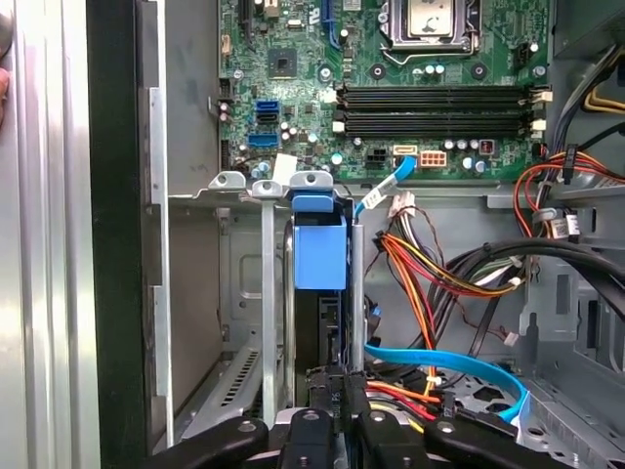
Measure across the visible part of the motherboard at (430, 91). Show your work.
Actual size: about 23.9 cm
Opposite edges: (220, 91), (550, 91)
Size in the image = 550 - 220 = 330 px
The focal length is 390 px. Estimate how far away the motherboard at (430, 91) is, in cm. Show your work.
Depth = focal length * actual size / size in the image = 390 * 23.9 / 330 = 28.2 cm
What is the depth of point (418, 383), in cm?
24.5
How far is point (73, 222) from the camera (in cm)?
32.4
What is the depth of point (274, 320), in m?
0.164
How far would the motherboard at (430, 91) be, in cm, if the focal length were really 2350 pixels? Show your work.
Depth = focal length * actual size / size in the image = 2350 * 23.9 / 330 = 170.2 cm
